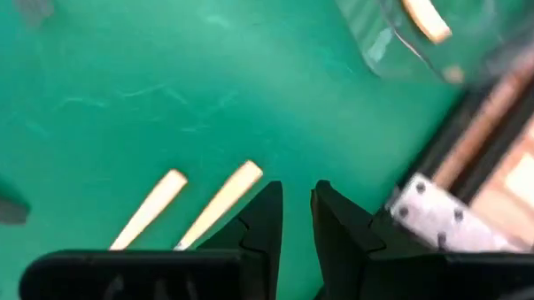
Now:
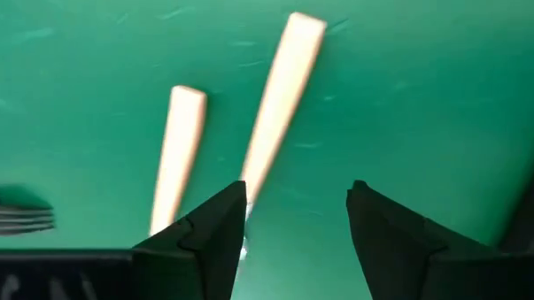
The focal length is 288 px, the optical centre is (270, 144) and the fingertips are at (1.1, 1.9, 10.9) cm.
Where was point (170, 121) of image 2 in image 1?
[158, 188]
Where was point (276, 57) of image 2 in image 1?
[231, 179]
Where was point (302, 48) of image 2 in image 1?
[245, 179]
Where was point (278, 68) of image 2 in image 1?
[230, 185]
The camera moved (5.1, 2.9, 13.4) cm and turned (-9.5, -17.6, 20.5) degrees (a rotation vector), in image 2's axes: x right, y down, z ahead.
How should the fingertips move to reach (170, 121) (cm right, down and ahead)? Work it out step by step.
Same point in image 1: (158, 188)
Lens distortion: small
Without the rotation = (158, 188) rotated by (9.5, 17.6, -20.5) degrees = (263, 158)
Shift in x = 263 - 170 = 93 px
Pixels from centre = 263 - 270 = -7 px
Depth = (focal length · move right - pixels from centre · move ahead) / shift = (288 · 5.1 - (-7) · 13.4) / 93 = (1468.8 - (-93.8)) / 93 = 1562.6 / 93 = 16.8 cm
Right of the camera = (x - centre x) · depth / focal length = (170 - 270) · 16.8 / 288 = -5.8 cm
Down from the camera = (y - centre y) · depth / focal length = (121 - 144) · 16.8 / 288 = -1.3 cm
From the fingertips = (right, down, depth) - fingertips = (-5.8, -1.3, 16.8) - (1.1, 1.9, 10.9) = (-6.9, -3.2, 5.9) cm
If I closed now, would that point be between the fingertips? no
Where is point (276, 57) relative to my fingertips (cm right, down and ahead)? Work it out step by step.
Same point in image 1: (231, 179)
Lens distortion: small
Without the rotation = (231, 179) rotated by (9.5, 17.6, -20.5) degrees = (325, 127)
Shift in y = 127 - 57 = 70 px
Pixels from centre = 127 - 144 = -17 px
Depth = (focal length · move down - pixels from centre · move ahead) / shift = (288 · 2.9 - (-17) · 13.4) / 70 = (835.2 - (-227.8)) / 70 = 1063 / 70 = 15.2 cm
Right of the camera = (x - centre x) · depth / focal length = (276 - 270) · 15.2 / 288 = 0.3 cm
Down from the camera = (y - centre y) · depth / focal length = (57 - 144) · 15.2 / 288 = -4.6 cm
From the fingertips = (right, down, depth) - fingertips = (0.3, -4.6, 15.2) - (1.1, 1.9, 10.9) = (-0.8, -6.5, 4.3) cm
If I closed now, would that point be between the fingertips? no
